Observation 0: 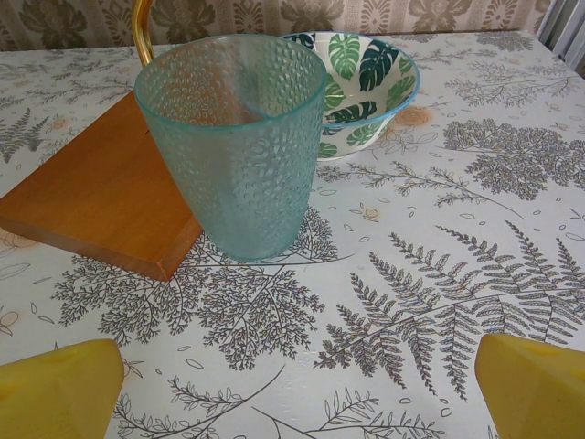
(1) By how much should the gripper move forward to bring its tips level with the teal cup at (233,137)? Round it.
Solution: It's 0.05 m.
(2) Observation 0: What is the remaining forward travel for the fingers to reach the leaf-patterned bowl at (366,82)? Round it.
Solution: 0.22 m or so.
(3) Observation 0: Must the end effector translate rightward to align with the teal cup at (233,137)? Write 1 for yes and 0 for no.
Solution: 0
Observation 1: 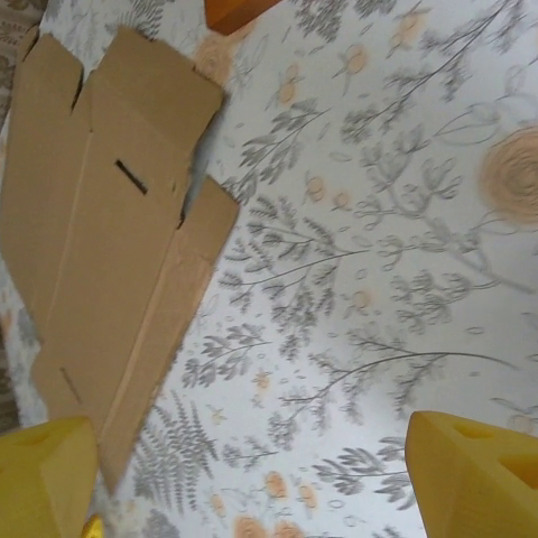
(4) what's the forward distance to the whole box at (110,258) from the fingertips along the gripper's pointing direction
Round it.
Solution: I'd say 0.32 m.
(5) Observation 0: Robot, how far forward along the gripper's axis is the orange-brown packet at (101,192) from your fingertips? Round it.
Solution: Estimated 0.13 m.
